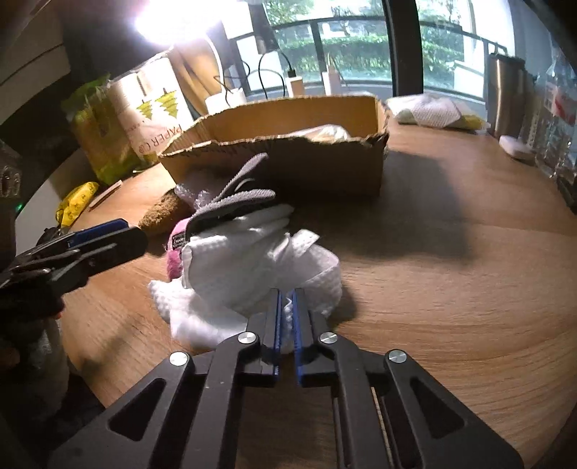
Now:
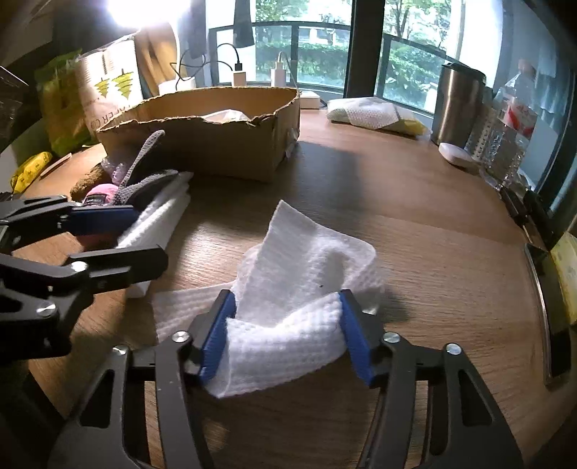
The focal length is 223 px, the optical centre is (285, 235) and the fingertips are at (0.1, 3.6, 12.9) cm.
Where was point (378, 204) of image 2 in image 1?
[474, 212]
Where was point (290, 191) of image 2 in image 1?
[398, 206]
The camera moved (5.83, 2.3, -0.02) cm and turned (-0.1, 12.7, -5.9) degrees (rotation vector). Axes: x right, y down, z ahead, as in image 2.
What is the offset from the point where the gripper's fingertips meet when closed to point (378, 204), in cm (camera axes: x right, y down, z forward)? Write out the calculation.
In image 1: (474, 212)
Lens distortion: too large to triangulate
Depth ≈ 19.0 cm
Right of the camera ≈ 8.6 cm
Down from the camera ≈ -2.9 cm
Offset = (right, down, depth) - fingertips = (8.6, -2.9, 19.0) - (0.1, 3.6, 12.9) = (8.5, -6.5, 6.1) cm
Would the fingertips close on that exact spot? no
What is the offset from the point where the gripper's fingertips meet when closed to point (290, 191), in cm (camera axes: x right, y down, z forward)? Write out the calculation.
In image 1: (398, 206)
Lens distortion: too large to triangulate
Depth ≈ 20.0 cm
Right of the camera = (x - centre x) × depth / focal length = (290 - 285) × 20.0 / 223 = 0.4 cm
Down from the camera = (y - centre y) × depth / focal length = (191 - 235) × 20.0 / 223 = -3.9 cm
Offset = (right, down, depth) - fingertips = (0.4, -3.9, 20.0) - (0.1, 3.6, 12.9) = (0.3, -7.5, 7.1) cm
Would the fingertips close on that exact spot? no
